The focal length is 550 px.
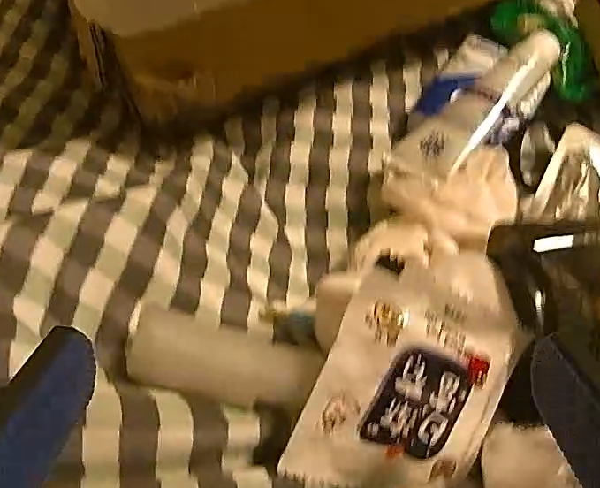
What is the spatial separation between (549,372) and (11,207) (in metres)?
0.17

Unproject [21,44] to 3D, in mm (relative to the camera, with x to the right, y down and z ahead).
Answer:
(-148, -100, 243)

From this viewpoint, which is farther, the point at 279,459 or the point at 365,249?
the point at 365,249

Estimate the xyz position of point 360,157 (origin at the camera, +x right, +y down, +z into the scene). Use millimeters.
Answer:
(29, -40, 252)

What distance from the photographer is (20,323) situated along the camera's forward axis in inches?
5.31

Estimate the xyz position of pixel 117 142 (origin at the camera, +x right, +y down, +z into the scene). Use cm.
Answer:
(-8.3, -4.4, 23.2)

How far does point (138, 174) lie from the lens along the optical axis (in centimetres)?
21.7

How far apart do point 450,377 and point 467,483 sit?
0.04 m

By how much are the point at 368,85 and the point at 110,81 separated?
13.1 cm

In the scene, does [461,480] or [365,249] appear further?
[365,249]

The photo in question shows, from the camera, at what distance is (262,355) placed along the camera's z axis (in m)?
0.16

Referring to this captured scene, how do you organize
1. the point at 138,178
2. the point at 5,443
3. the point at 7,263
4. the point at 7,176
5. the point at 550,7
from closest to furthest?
the point at 5,443 < the point at 7,263 < the point at 7,176 < the point at 138,178 < the point at 550,7

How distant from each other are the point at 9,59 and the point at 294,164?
157 millimetres

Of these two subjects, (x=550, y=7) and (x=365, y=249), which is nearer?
(x=365, y=249)

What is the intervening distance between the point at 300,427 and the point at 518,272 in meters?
0.09

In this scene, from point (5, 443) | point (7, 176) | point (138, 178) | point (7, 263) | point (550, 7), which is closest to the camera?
point (5, 443)

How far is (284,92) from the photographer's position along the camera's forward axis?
263 millimetres

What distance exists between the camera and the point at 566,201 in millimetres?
202

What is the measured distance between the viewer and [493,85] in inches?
9.05

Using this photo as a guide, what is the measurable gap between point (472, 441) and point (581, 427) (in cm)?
7.0

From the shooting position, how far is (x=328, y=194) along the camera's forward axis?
0.24 m

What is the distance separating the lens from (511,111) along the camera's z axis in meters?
0.23

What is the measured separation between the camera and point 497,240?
18.0 centimetres
